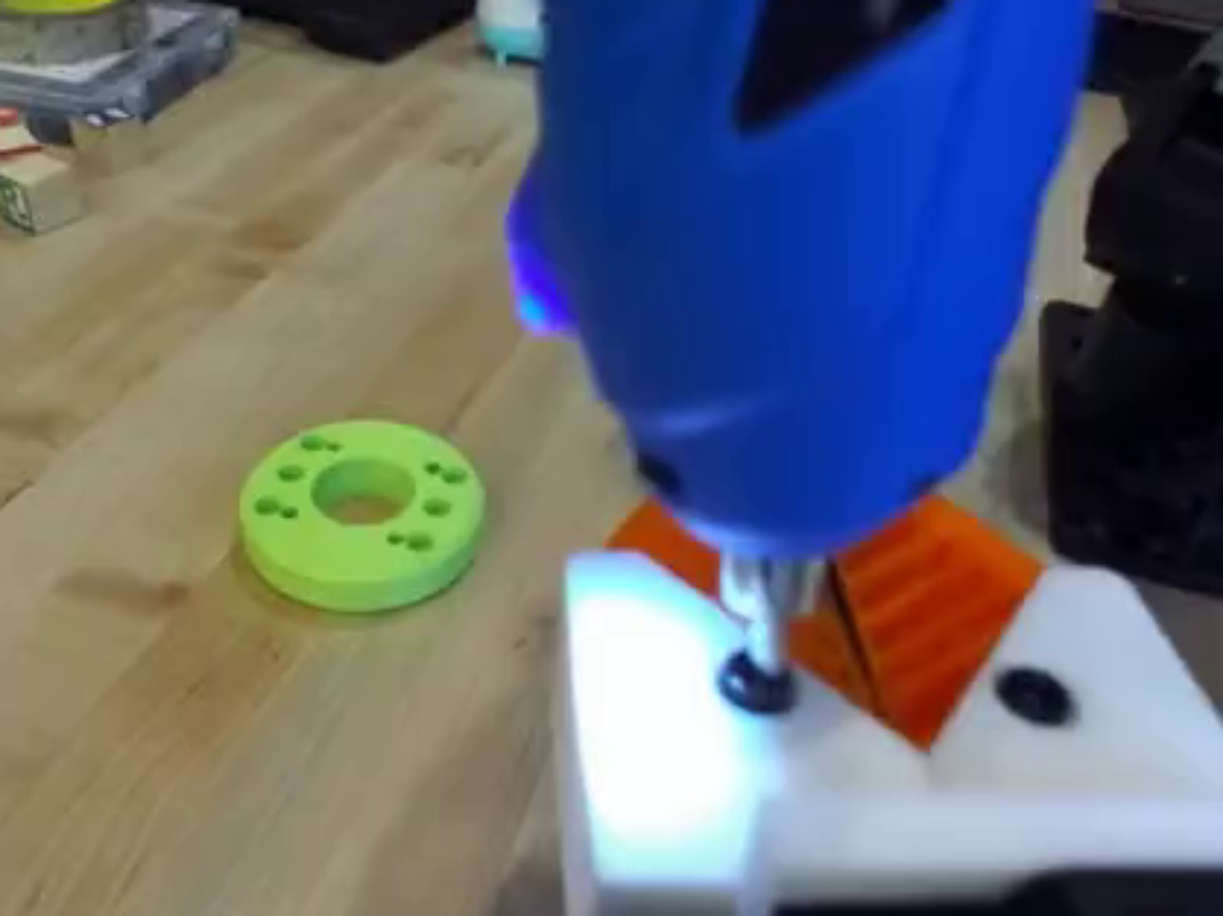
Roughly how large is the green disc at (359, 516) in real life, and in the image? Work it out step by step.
Physical size ≈ 8.5 cm
Edge pixels: (241, 516), (481, 516)
Size in pixels = 481 − 241 = 240 px
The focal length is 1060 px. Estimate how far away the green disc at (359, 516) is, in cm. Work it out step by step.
Distance = focal length × physical size ÷ size in pixels = 1060 × 8.5 ÷ 240 = 37.5 cm
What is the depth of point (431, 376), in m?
0.485
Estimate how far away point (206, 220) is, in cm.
58.7
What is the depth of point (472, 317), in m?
0.526
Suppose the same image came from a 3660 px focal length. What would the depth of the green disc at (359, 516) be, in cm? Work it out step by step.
Distance = focal length × physical size ÷ size in pixels = 3660 × 8.5 ÷ 240 = 129.6 cm
